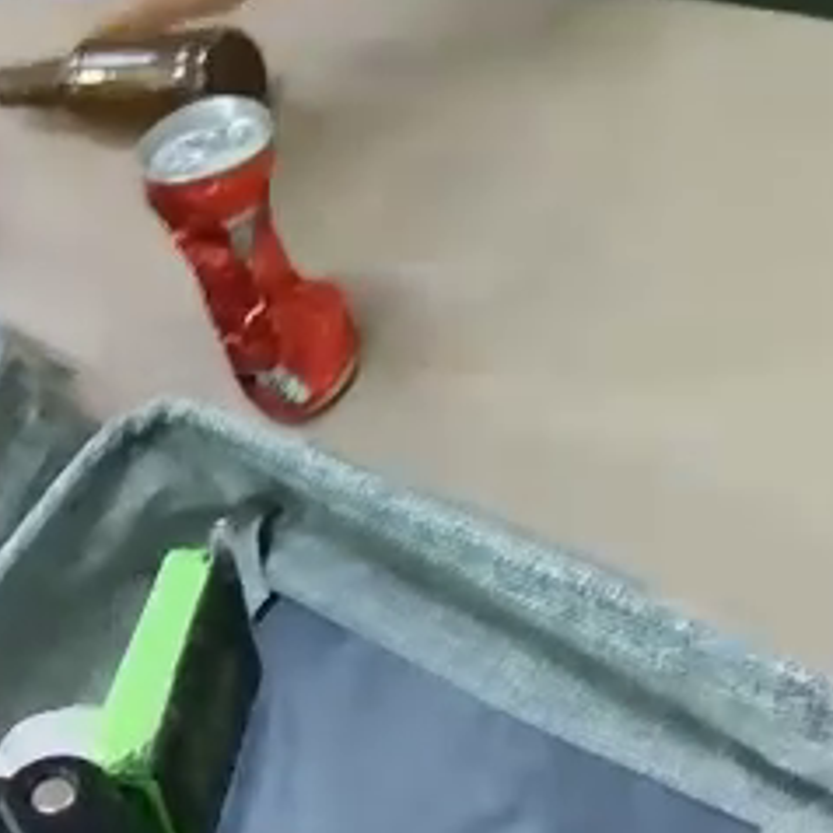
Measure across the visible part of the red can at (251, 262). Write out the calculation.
Physical size ≈ 13.2 cm
Endpoints: (189, 105), (312, 414)
Size in the image = √((312 - 189)² + (414 - 105)²) = 333 px
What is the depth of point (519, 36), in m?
0.637
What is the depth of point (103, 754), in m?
0.101
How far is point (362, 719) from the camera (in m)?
0.395
